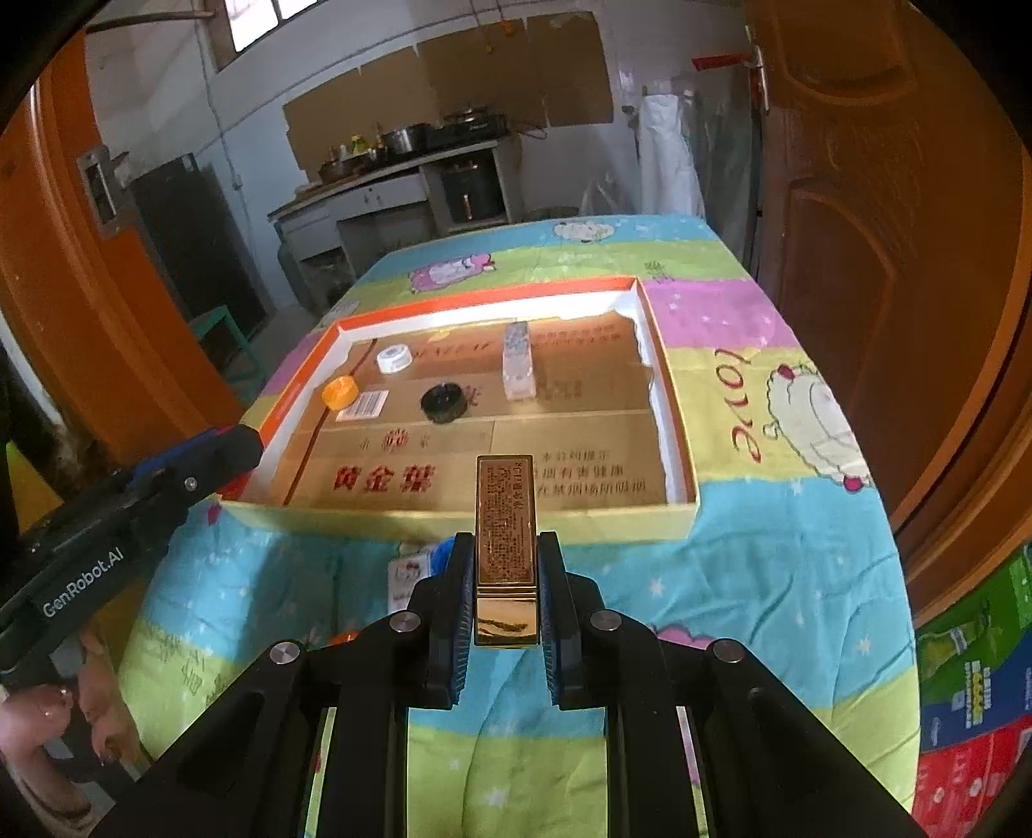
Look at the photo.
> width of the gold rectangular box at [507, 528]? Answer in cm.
1.8 centimetres
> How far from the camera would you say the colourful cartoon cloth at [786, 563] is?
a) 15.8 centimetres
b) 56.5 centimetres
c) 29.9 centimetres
a
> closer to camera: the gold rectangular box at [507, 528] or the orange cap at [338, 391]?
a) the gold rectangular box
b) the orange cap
a
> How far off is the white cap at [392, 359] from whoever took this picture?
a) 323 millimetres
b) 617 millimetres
a
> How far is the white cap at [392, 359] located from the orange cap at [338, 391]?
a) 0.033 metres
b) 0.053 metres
b
